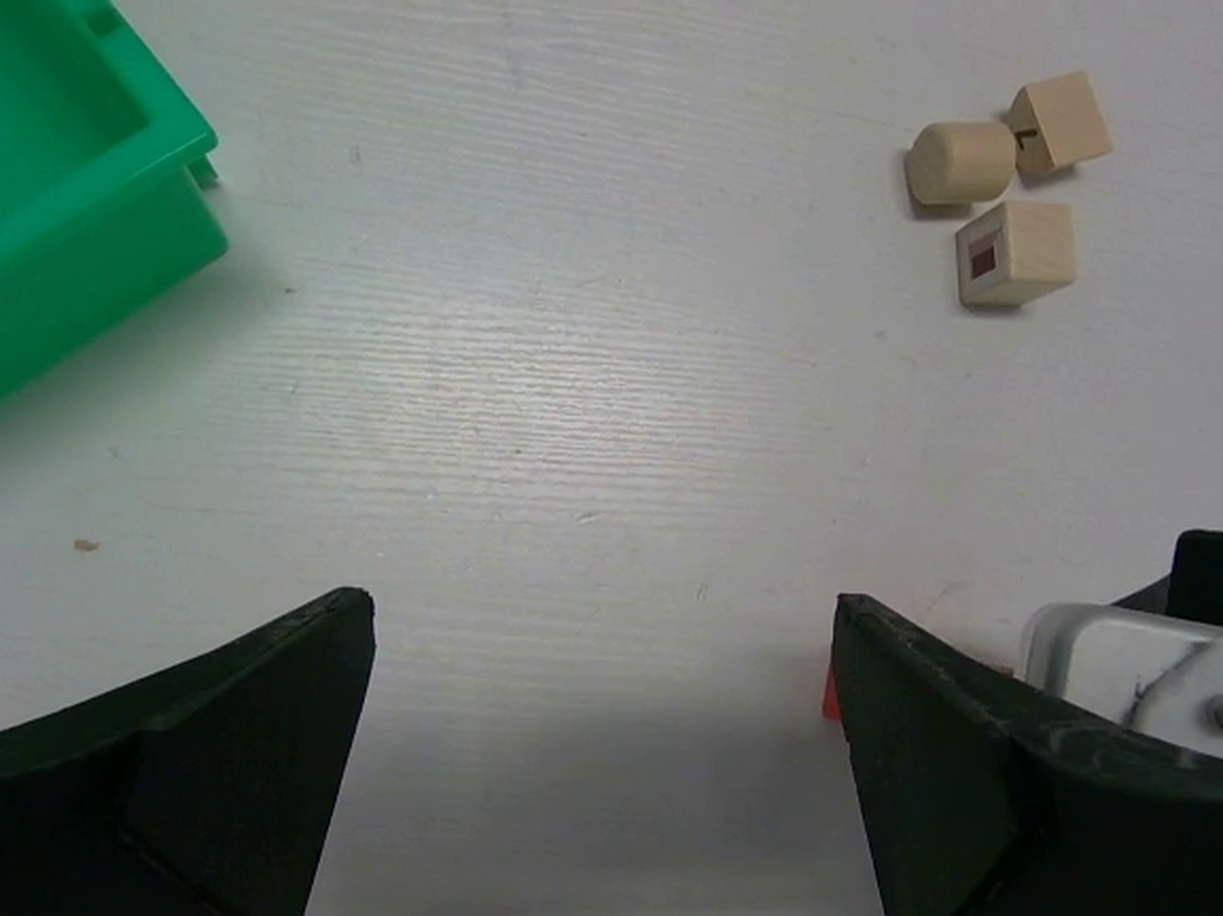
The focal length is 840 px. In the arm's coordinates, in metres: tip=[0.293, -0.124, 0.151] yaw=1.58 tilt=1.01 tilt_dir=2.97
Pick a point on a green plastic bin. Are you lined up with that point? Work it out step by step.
Green plastic bin: at (90, 217)
Spot straight below the gripper: (506, 607)
Error right in the picture ≈ -0.107 m
Error up in the picture ≈ 0.090 m
Picture right, in the arm's axes = (cos(yaw), sin(yaw)) = (cos(1.58), sin(1.58)) = (-0.009, 1.000)
Picture up, in the arm's axes = (-sin(yaw), cos(yaw)) = (-1.000, -0.009)
Move = error right · picture right + error up · picture up = -0.107 · (-0.009, 1.000) + 0.090 · (-1.000, -0.009) = (-0.089, -0.108) m
Target = tip + move = (0.293, -0.124) + (-0.089, -0.108) = (0.204, -0.232) m
Distance to move = √((-0.089)² + (-0.108)²) = 0.140 m
Lined up (within 0.02 m)? 0.140 ≥ 0.02, so no
